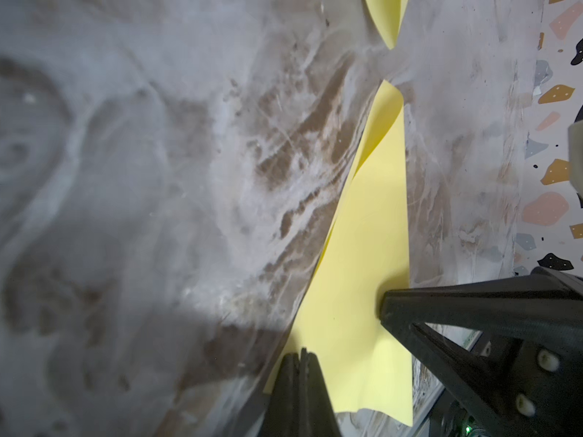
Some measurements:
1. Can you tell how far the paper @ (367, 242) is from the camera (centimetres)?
The depth is 11 cm.
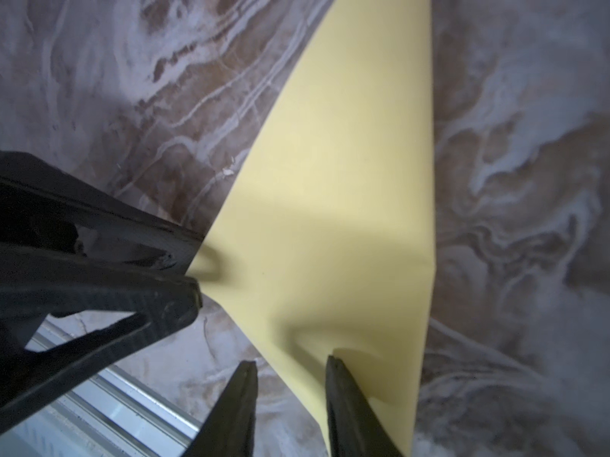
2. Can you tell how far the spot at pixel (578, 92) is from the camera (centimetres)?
The depth is 7 cm.
